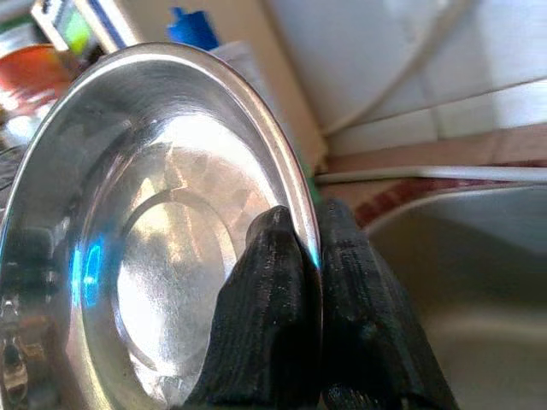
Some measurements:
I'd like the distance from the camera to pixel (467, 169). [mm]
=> 268 mm
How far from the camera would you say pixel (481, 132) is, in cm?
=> 32 cm
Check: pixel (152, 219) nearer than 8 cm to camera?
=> No
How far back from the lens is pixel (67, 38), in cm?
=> 32 cm
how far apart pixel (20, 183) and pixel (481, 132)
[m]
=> 0.35 m
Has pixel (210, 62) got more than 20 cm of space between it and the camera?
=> No
